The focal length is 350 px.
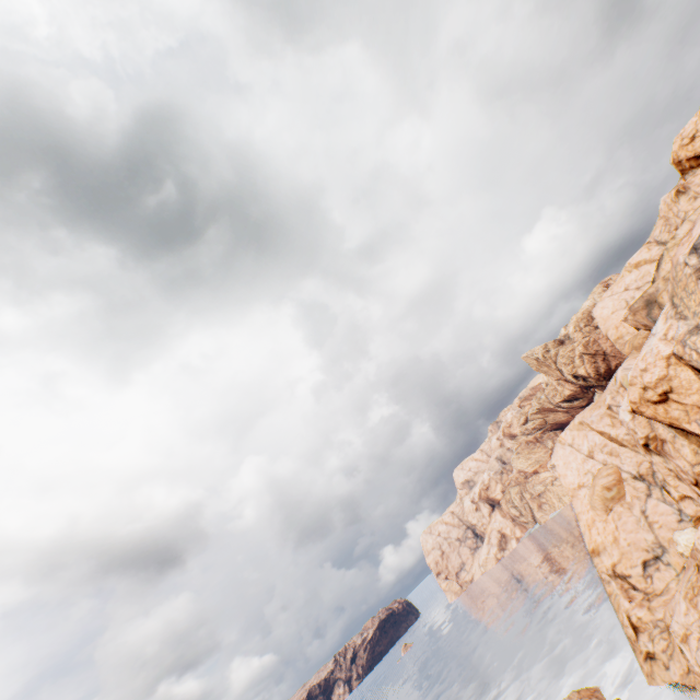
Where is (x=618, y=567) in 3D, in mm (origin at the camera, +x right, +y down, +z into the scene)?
(31143, 25181, 40594)

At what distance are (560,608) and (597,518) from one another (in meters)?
31.3

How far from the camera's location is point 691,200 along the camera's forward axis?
36.9m

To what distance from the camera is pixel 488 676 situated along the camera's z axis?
202 ft

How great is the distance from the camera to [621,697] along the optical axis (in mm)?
34312

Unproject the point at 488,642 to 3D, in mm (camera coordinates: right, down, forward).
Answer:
(29797, 63009, 75375)

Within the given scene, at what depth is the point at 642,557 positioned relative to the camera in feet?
127

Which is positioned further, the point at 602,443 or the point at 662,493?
the point at 602,443

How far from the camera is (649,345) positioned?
2580cm

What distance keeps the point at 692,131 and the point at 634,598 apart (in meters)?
49.8

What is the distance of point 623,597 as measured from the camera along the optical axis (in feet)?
124

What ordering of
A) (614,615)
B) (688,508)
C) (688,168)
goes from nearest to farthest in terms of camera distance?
(688,508), (688,168), (614,615)

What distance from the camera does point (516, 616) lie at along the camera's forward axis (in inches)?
2950

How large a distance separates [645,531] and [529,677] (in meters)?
31.0

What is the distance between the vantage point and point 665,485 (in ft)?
98.7

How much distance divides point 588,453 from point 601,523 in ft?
27.0

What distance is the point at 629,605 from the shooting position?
3672cm

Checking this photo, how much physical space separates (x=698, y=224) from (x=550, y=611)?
70044mm

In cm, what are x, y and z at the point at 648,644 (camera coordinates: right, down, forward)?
(2906, 2874, 3412)

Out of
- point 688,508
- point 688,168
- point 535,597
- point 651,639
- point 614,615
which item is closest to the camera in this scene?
point 688,508

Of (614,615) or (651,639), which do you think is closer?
(651,639)

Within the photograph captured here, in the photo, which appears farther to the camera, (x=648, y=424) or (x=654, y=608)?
(x=654, y=608)

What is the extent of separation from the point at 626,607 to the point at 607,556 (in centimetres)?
586
